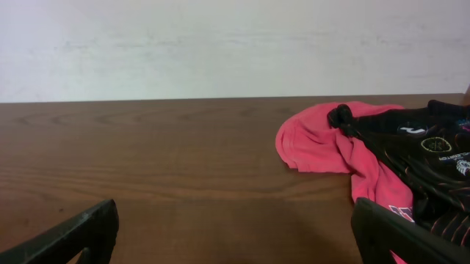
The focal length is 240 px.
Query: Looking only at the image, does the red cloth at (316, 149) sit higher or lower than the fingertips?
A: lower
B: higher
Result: B
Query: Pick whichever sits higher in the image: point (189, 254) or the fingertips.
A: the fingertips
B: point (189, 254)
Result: A
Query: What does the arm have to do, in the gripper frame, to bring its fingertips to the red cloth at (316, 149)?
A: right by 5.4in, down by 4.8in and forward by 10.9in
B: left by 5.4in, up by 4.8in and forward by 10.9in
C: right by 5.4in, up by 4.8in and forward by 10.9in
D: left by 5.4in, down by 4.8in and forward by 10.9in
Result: A
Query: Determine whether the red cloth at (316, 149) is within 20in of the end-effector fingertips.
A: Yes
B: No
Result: A
